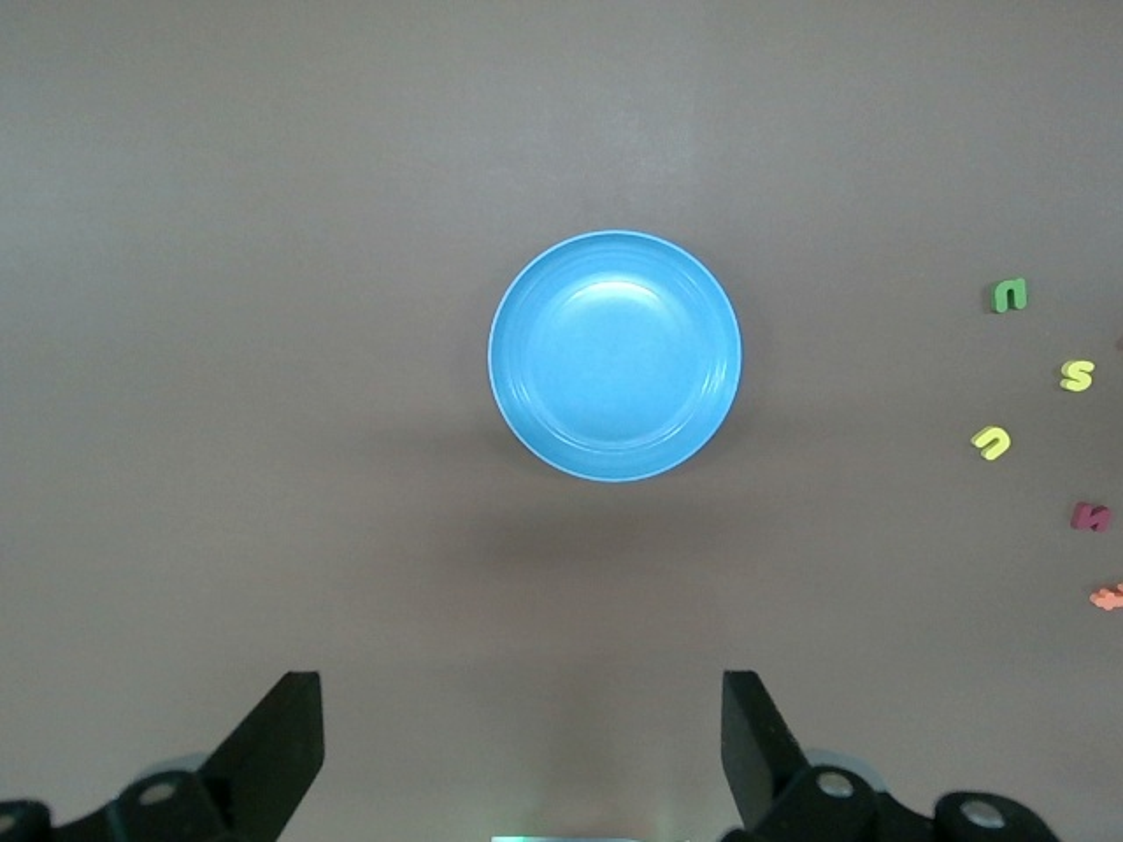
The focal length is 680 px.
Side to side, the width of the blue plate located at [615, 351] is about 19.4 cm.
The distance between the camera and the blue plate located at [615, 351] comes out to 55.0 cm.
